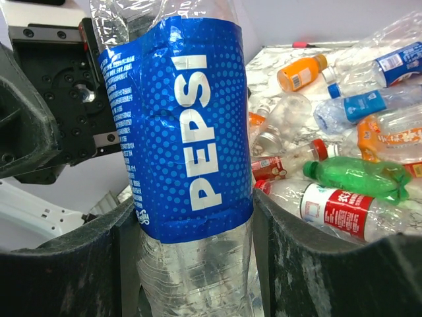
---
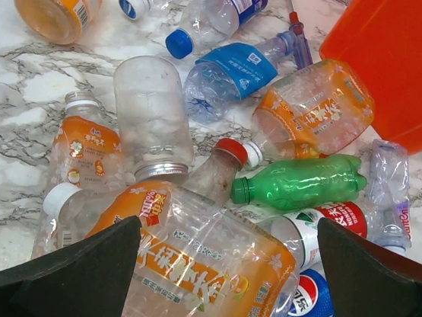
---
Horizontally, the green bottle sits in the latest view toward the right.
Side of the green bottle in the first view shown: right.
